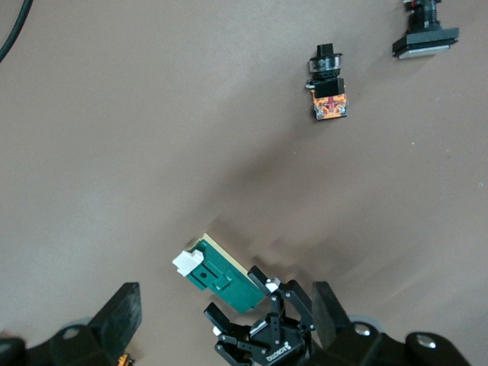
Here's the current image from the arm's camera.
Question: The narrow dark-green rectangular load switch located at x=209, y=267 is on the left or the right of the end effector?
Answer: left

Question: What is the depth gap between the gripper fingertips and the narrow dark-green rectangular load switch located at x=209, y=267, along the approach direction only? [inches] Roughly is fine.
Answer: 8

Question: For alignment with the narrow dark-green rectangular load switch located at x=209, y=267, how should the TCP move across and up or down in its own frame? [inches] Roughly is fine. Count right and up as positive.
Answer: [-1, -3]

